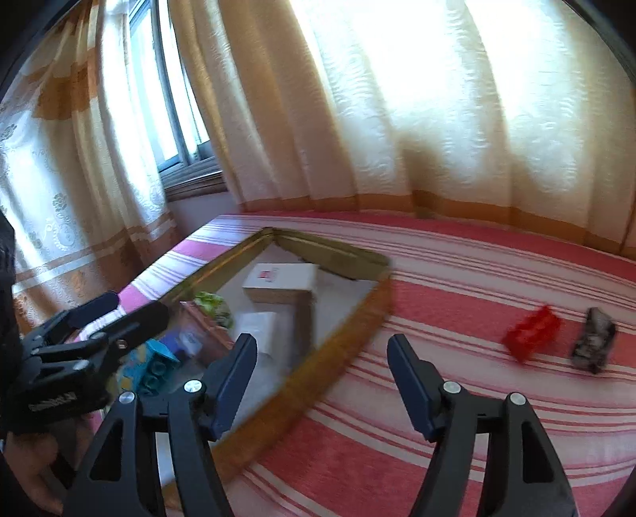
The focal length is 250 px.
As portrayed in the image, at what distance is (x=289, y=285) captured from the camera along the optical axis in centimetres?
24.3

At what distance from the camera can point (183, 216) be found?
0.80 m

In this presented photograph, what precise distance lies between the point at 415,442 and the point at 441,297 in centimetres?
14.9

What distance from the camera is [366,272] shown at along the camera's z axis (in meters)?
0.25

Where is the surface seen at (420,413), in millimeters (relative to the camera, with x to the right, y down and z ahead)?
(35, 49, 70)

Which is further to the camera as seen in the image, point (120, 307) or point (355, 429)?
point (120, 307)

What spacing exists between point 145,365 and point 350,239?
0.31 m

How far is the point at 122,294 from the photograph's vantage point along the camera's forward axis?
38.3 cm

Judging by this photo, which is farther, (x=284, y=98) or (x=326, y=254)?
(x=284, y=98)

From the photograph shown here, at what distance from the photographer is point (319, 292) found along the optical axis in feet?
0.86

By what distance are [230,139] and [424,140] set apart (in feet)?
1.23

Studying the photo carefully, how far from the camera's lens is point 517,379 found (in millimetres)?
136

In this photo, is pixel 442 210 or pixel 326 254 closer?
pixel 326 254

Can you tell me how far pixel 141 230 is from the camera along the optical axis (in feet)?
2.42

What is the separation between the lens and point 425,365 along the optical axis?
0.282 feet

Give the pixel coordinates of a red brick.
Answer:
(533,334)

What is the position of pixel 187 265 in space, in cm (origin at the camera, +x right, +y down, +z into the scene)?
(-25.0, -1.6, 40.7)

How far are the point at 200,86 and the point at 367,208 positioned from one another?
0.46m
